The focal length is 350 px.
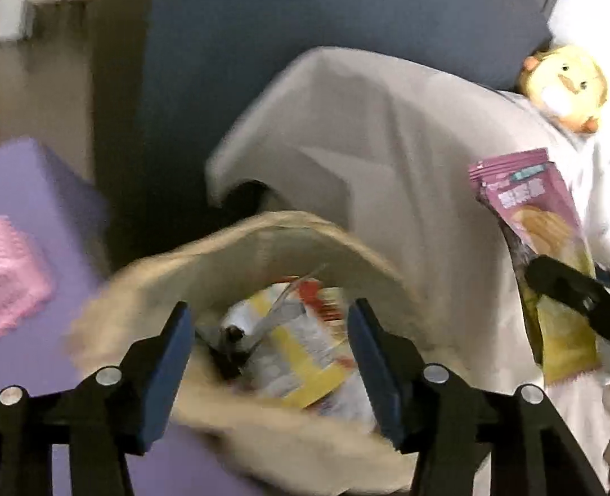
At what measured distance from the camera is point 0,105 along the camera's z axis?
1.05 metres

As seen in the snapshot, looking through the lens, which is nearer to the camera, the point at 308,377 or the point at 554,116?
the point at 308,377

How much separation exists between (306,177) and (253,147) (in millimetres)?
68

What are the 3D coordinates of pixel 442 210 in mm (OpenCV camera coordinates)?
(108, -28, 255)

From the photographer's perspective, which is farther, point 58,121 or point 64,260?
point 58,121

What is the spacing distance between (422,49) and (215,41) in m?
0.31

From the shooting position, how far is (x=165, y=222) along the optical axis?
1.300 feet

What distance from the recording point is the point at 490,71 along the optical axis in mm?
579

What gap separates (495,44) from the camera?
0.52m

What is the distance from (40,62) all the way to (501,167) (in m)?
2.25

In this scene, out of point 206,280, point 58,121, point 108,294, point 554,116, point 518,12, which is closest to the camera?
point 108,294

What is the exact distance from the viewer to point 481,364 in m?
0.26

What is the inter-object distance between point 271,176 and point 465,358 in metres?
0.29

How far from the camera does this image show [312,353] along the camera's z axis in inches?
9.57

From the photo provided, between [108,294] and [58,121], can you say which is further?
[58,121]

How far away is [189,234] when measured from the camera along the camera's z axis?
1.435 feet

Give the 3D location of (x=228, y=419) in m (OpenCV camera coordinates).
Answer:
(-0.033, 0.078, 0.140)

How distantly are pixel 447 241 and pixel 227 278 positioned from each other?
18.3 cm

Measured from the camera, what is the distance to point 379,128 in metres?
0.28

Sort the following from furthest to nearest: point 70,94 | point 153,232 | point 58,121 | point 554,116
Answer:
point 70,94, point 58,121, point 554,116, point 153,232

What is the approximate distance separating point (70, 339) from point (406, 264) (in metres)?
0.26

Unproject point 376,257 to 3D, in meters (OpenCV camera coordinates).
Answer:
(0.062, 0.009, 0.296)

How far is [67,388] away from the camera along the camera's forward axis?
142 millimetres
